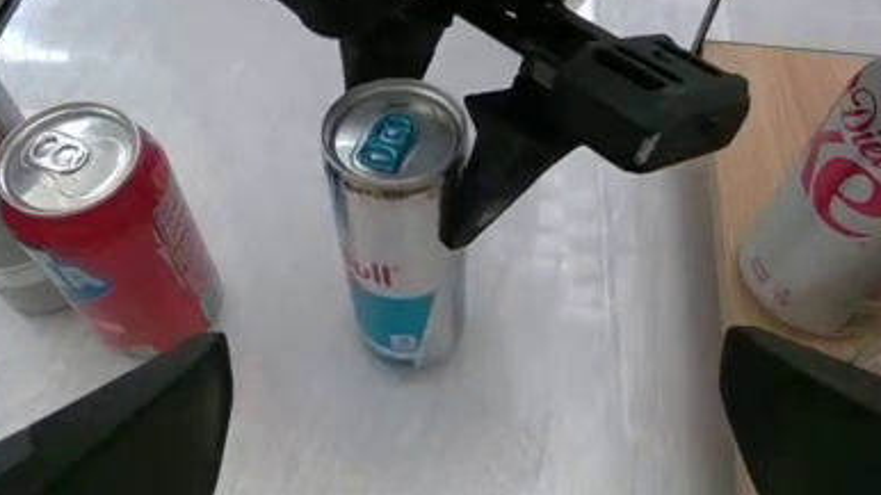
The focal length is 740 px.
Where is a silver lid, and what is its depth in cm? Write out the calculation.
Location: (69, 160)
Opposite edges: (19, 206), (116, 109)
Size in pixels = √((116 - 19)² + (206 - 109)²) = 137 px
True size ≈ 5.0 cm
Depth = focal length × true size / size in pixels = 740 × 5.0 / 137 = 27.0 cm
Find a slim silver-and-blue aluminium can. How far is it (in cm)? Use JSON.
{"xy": [398, 263], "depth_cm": 27.0}
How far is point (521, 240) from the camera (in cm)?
39.9
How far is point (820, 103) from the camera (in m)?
0.387
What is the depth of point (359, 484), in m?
0.331
